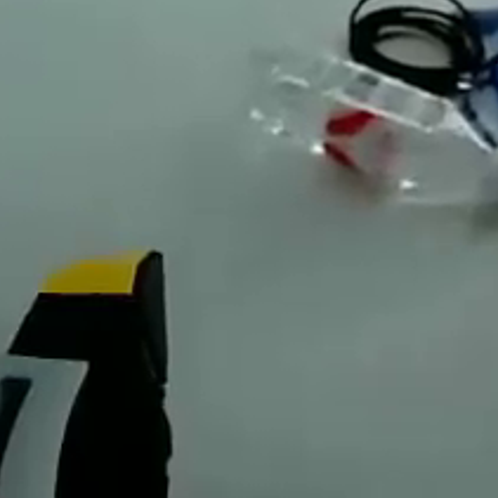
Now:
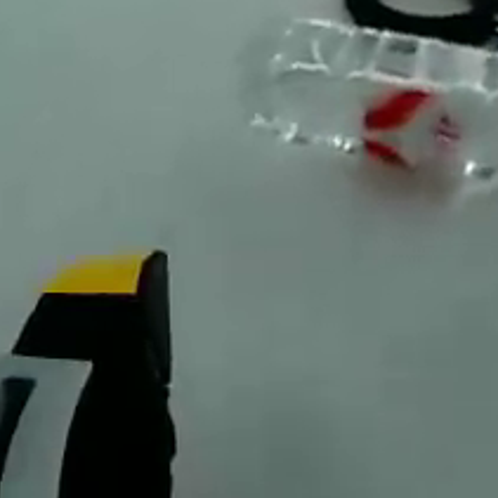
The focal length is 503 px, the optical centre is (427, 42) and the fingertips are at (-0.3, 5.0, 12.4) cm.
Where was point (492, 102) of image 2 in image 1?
[424, 136]
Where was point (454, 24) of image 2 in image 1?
[430, 76]
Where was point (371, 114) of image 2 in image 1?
[332, 126]
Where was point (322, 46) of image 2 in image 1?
[309, 67]
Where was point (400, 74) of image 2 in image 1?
[358, 99]
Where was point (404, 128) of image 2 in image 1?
[355, 140]
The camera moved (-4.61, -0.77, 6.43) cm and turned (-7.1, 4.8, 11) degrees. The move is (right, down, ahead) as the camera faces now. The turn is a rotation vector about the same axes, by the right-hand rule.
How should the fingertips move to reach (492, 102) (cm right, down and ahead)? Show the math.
Same point in image 1: (424, 136)
Lens distortion: small
Corrected for the turn = (424, 136) rotated by (7.1, -4.8, -11) degrees = (394, 76)
Parallax in x = 394 − 492 = -98 px
Pixels from centre = 394 − 427 = -33 px
Depth = (focal length × move right − pixels from centre × move ahead) ÷ parallax = (503 × (-4.61) − (-33) × 6.43) ÷ (-98) = (-2318.83 − (-212.19)) ÷ (-98) = -2106.64 ÷ (-98) = 21.5 cm
Right of the camera = (x − centre x) × depth ÷ focal length = (492 − 427) × 21.5 ÷ 503 = 2.8 cm
Down from the camera = (y − centre y) × depth ÷ focal length = (102 − 42) × 21.5 ÷ 503 = 2.6 cm
Offset = (right, down, depth) − fingertips = (2.8, 2.6, 21.5) − (-0.3, 5.0, 12.4) = (3.1, -2.4, 9.1) cm
Between the fingers? no
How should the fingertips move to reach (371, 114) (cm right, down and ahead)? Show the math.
Same point in image 1: (332, 126)
Lens distortion: small
Corrected for the turn = (332, 126) rotated by (7.1, -4.8, -11) degrees = (302, 85)
Parallax in x = 302 − 371 = -69 px
Pixels from centre = 302 − 427 = -125 px
Depth = (focal length × move right − pixels from centre × move ahead) ÷ parallax = (503 × (-4.61) − (-125) × 6.43) ÷ (-69) = (-2318.83 − (-803.75)) ÷ (-69) = -1515.08 ÷ (-69) = 22.0 cm
Right of the camera = (x − centre x) × depth ÷ focal length = (371 − 427) × 22.0 ÷ 503 = -2.4 cm
Down from the camera = (y − centre y) × depth ÷ focal length = (114 − 42) × 22.0 ÷ 503 = 3.1 cm
Offset = (right, down, depth) − fingertips = (-2.4, 3.1, 22.0) − (-0.3, 5.0, 12.4) = (-2.1, -1.9, 9.6) cm
Between the fingers? no
